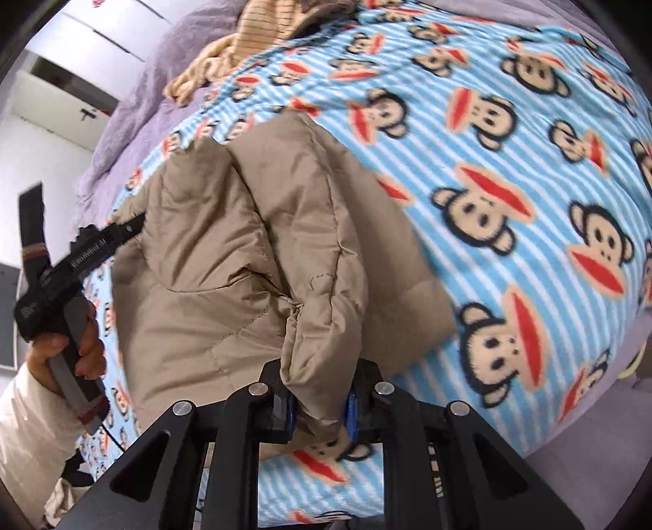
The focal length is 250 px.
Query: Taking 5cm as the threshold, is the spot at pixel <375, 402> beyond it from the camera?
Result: yes
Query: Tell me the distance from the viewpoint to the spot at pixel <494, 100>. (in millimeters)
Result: 158mm
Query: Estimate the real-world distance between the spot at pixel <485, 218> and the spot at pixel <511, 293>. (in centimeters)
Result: 6.2cm
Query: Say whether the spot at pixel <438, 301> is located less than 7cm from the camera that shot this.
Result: no
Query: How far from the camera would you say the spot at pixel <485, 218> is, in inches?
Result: 6.3in
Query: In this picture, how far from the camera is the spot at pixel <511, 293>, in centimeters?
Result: 14.0cm
